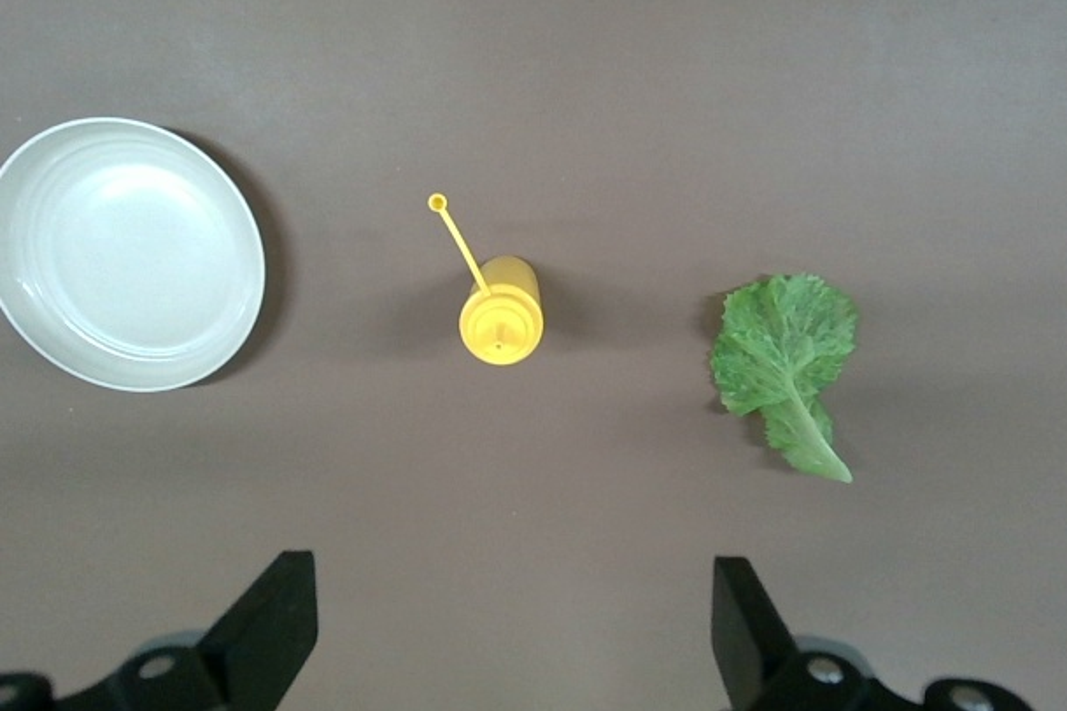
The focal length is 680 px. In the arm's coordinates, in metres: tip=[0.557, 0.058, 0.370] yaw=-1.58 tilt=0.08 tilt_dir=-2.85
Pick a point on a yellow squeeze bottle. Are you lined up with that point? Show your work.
Yellow squeeze bottle: pixel (500, 321)
Where the gripper would land: (532, 354)
Error right in the image ≈ -0.018 m
Error up in the image ≈ 0.021 m
Image right, in the arm's axes = (cos(yaw), sin(yaw)) = (cos(-1.58), sin(-1.58)) = (-0.009, -1.000)
Image up, in the arm's axes = (-sin(yaw), cos(yaw)) = (1.000, -0.009)
Move = error right * image right + error up * image up = -0.018 * (-0.009, -1.000) + 0.021 * (1.000, -0.009) = (0.021, 0.018) m
Goal = tip + move = (0.557, 0.058) + (0.021, 0.018) = (0.578, 0.076) m
Length of the move = sqrt(0.021^2 + 0.018^2) = 0.028 m
Lined up (within 0.02 m)? 0.028 >= 0.02, so no
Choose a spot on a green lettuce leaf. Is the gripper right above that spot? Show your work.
Green lettuce leaf: pixel (789, 331)
Where the gripper would land: (532, 354)
Error right in the image ≈ 0.194 m
Error up in the image ≈ -0.016 m (measured in the arm's xy plane; from this camera angle, the point appears above the landing spot)
Image right, in the arm's axes = (cos(yaw), sin(yaw)) = (cos(-1.58), sin(-1.58)) = (-0.009, -1.000)
Image up, in the arm's axes = (-sin(yaw), cos(yaw)) = (1.000, -0.009)
Move = error right * image right + error up * image up = 0.194 * (-0.009, -1.000) + (-0.016) * (1.000, -0.009) = (-0.018, -0.194) m
Goal = tip + move = (0.557, 0.058) + (-0.018, -0.194) = (0.539, -0.136) m
Length of the move = sqrt((-0.018)^2 + (-0.194)^2) = 0.195 m
Lined up (within 0.02 m)? 0.195 >= 0.02, so no
